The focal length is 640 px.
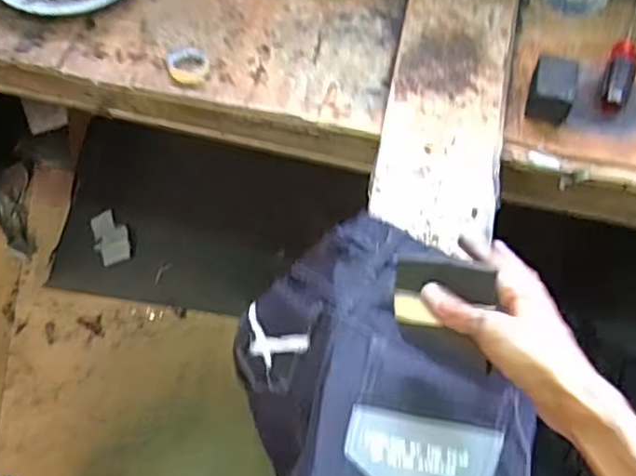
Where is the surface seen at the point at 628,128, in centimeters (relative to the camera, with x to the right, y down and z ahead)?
(35.0, -12.4, 75.2)

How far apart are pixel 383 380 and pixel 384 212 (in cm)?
18.2

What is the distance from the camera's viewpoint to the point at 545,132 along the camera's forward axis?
742 millimetres

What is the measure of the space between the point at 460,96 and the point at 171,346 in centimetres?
99.9

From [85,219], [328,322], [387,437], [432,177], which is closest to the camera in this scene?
[387,437]

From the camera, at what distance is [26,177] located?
170.5cm

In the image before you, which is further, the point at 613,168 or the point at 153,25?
the point at 153,25

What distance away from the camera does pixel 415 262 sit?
496 millimetres

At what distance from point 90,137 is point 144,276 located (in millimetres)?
396

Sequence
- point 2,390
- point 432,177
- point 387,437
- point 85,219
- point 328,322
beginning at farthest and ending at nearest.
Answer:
1. point 85,219
2. point 2,390
3. point 432,177
4. point 328,322
5. point 387,437

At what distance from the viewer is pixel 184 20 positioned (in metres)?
0.81

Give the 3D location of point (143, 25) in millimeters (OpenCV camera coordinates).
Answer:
(-222, -272, 806)

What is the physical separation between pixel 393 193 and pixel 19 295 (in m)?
1.21

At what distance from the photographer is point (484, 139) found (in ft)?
2.33

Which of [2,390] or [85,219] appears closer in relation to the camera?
[2,390]

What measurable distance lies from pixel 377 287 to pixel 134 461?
3.320 ft

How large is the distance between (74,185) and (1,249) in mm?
244

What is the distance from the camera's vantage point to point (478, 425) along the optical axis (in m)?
0.53

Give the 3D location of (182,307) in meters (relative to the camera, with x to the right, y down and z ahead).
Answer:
(-0.328, 0.167, 1.537)

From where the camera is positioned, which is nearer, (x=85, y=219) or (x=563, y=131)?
(x=563, y=131)

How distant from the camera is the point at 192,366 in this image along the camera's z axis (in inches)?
58.21

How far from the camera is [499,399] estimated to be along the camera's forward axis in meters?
0.54

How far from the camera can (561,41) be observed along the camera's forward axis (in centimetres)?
83.3
